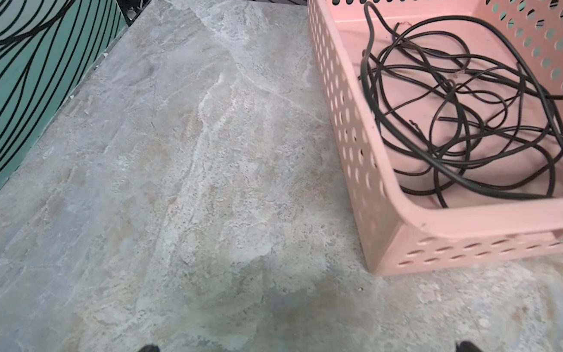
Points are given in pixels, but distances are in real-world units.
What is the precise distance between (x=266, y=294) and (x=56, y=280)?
0.409 feet

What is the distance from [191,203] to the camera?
20.6 centimetres

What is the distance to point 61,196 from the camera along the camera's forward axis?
0.709 feet

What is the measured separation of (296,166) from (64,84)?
28.9 cm

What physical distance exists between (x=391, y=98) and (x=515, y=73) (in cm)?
11.4

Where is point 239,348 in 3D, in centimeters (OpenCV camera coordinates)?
(-2.1, 8.6, 15.3)

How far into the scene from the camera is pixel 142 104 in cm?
26.6

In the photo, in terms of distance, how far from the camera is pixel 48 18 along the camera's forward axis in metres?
0.322

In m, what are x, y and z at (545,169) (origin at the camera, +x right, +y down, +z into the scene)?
(0.190, -0.004, 0.193)

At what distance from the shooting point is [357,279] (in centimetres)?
16.8

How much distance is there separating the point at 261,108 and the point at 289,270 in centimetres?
13.6

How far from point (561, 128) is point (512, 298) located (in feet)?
0.470

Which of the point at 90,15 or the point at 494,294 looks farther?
the point at 90,15

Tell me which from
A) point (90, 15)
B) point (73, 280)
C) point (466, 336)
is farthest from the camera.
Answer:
point (90, 15)

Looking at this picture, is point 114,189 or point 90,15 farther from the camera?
point 90,15

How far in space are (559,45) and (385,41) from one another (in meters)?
0.145

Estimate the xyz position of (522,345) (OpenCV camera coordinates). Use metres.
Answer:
(0.131, 0.086, 0.142)

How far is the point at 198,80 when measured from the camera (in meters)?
0.282

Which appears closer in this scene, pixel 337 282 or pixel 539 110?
pixel 337 282

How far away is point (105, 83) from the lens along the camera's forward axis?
284 millimetres

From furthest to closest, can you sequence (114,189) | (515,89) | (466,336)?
(515,89)
(114,189)
(466,336)

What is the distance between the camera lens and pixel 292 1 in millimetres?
390

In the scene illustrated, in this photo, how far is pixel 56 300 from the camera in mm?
175
